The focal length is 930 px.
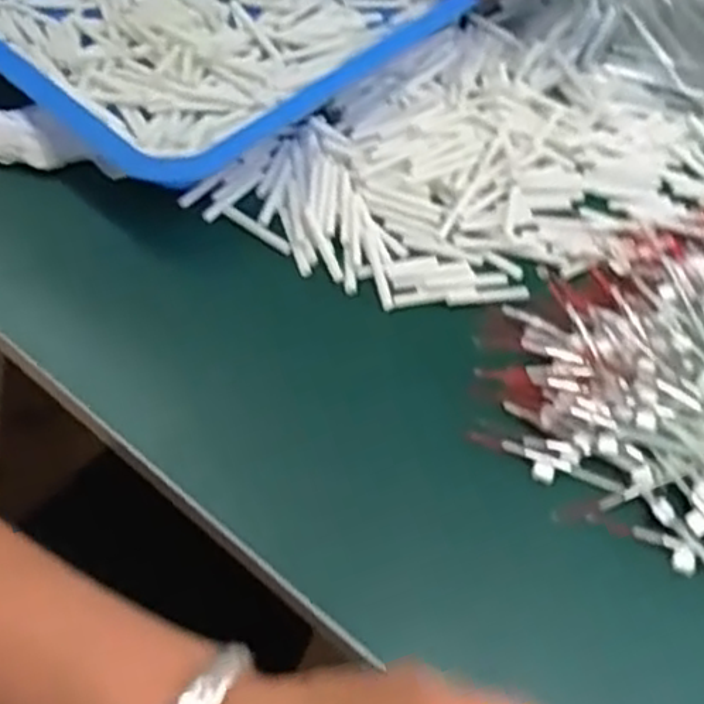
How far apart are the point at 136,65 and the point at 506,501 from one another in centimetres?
29.0

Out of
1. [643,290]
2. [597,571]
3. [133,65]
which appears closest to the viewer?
[597,571]

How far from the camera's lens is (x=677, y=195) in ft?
1.61

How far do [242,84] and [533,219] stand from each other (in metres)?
0.17

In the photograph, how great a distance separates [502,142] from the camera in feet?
1.60

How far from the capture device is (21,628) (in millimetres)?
304

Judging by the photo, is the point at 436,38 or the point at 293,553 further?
the point at 436,38

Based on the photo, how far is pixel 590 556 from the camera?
1.287 ft

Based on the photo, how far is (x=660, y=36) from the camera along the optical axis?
53.3 cm

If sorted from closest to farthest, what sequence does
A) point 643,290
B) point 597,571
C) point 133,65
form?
point 597,571, point 643,290, point 133,65

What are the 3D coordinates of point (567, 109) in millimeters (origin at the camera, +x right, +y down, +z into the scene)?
(119, -134, 509)

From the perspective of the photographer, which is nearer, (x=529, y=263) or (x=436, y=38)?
(x=529, y=263)

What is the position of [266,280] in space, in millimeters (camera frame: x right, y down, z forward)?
(-42, -35, 456)

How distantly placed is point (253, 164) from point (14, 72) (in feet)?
0.41

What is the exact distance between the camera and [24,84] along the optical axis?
0.45m

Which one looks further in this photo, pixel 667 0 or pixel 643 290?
pixel 667 0

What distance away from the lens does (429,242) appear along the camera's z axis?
46.0 centimetres

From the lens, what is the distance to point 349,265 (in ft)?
1.47

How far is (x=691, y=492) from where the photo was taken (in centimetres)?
39.5

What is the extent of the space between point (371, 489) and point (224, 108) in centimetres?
20.6

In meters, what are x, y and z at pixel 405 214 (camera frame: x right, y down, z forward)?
(0.027, -0.070, 0.467)

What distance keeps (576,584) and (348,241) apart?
18.6 cm

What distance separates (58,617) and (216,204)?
0.729 feet
